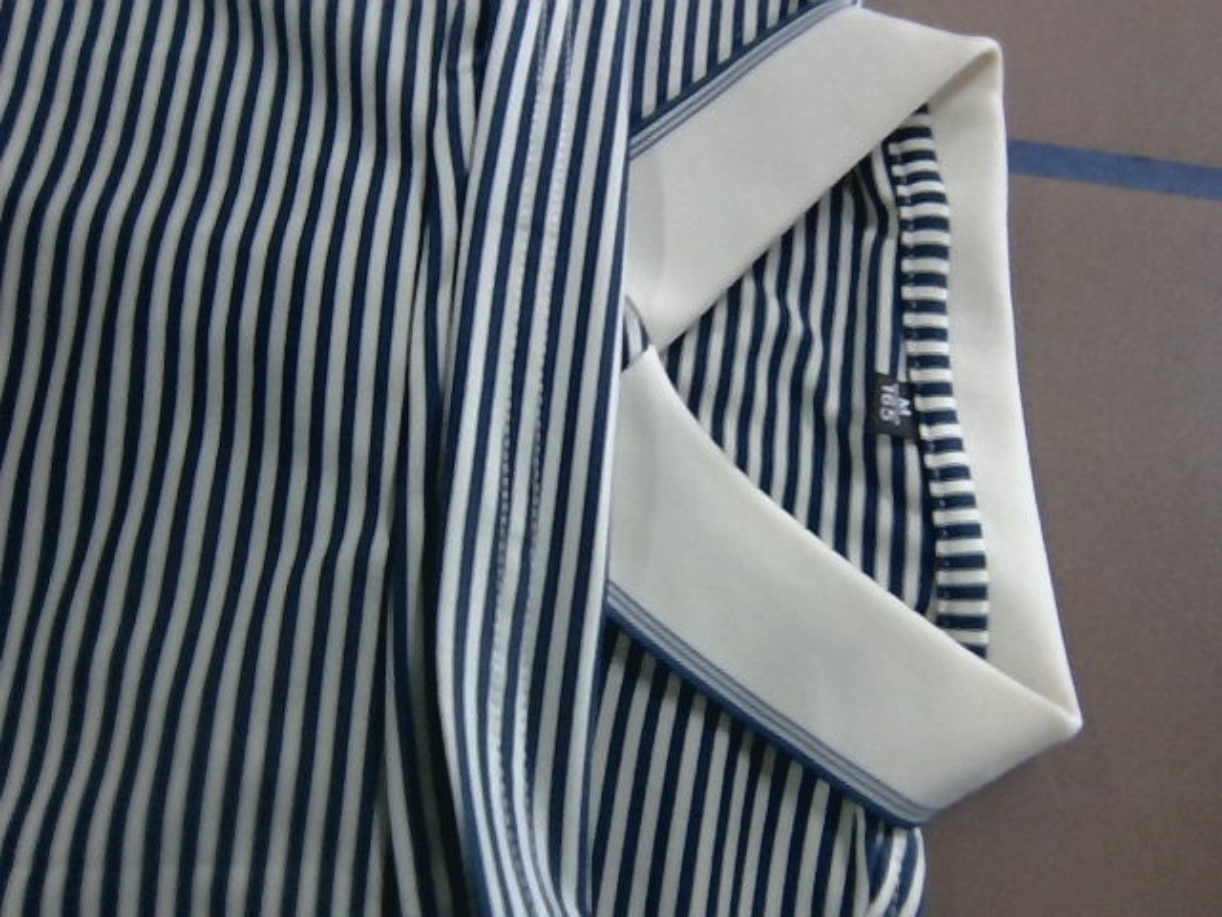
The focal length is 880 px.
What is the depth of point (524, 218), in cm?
19.5
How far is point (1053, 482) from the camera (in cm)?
21.3
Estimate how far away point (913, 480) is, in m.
0.20
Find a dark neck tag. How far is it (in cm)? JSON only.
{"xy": [892, 419], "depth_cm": 20.1}
